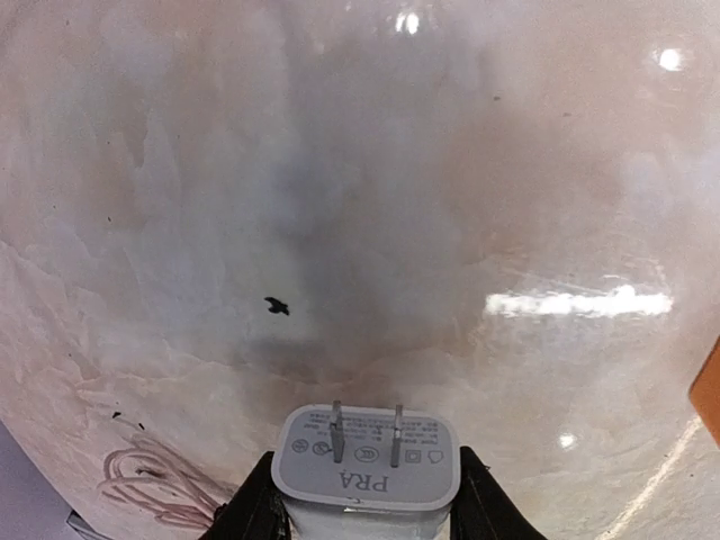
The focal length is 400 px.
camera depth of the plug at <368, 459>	0.080 meters
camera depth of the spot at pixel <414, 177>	0.083 meters
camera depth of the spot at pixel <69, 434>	0.162 meters
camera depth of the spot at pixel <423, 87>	0.074 meters
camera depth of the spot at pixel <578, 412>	0.111 meters
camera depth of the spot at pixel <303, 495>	0.074 meters
